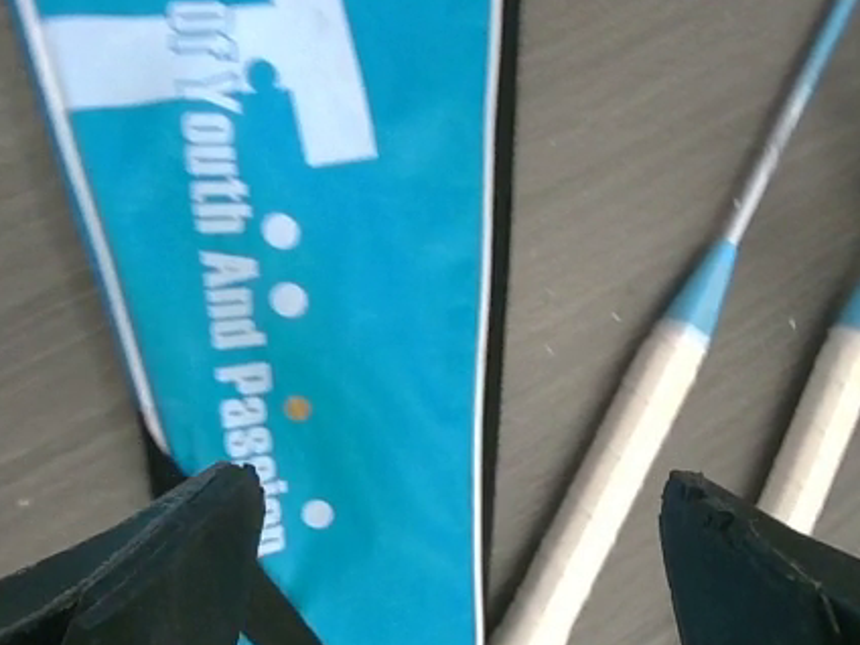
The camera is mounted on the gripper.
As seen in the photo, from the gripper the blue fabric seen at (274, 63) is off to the left.
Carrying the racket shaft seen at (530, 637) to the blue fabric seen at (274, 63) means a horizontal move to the left in the frame.
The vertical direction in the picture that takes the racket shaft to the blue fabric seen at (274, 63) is up.
